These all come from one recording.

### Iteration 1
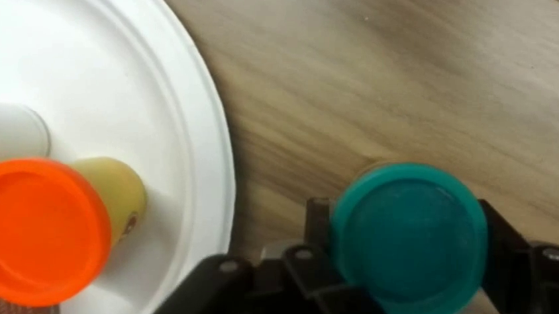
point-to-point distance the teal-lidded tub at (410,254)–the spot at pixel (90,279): 10.7 cm
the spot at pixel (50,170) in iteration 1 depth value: 16.5 cm
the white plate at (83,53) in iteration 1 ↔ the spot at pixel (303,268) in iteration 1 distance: 14.6 cm

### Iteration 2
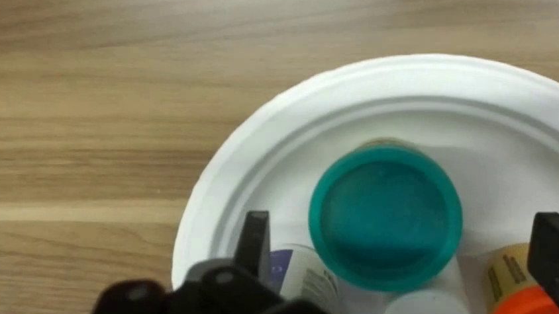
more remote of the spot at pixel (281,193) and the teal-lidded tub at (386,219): the spot at pixel (281,193)
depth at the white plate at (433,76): 17.7 cm
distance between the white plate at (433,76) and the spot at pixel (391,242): 6.4 cm

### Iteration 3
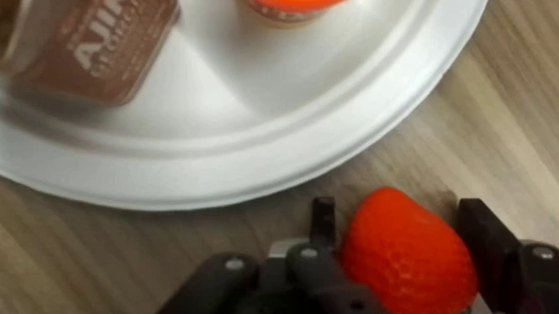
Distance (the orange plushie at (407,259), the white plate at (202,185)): 6.5 cm
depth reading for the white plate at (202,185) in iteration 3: 15.1 cm

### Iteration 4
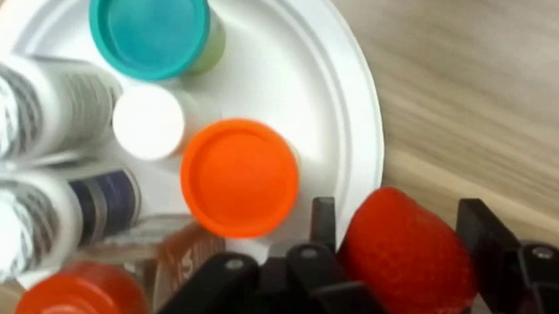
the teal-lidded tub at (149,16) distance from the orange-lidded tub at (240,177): 7.8 cm
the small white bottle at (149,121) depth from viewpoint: 21.0 cm
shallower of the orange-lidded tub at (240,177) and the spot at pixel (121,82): the orange-lidded tub at (240,177)

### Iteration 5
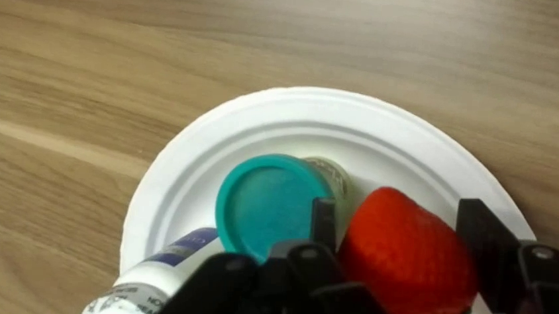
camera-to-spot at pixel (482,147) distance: 20.4 cm
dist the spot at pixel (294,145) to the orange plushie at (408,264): 11.0 cm
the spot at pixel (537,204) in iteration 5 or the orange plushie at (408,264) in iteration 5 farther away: the spot at pixel (537,204) in iteration 5
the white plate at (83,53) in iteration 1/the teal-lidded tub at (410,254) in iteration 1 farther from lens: the white plate
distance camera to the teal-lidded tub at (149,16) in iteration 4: 20.9 cm
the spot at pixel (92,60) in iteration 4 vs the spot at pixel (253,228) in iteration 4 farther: the spot at pixel (92,60) in iteration 4
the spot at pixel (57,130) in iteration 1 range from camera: 21.9 cm
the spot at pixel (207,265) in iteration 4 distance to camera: 11.9 cm
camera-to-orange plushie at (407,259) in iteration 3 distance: 13.4 cm
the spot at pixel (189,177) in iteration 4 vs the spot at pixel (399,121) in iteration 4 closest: the spot at pixel (189,177) in iteration 4
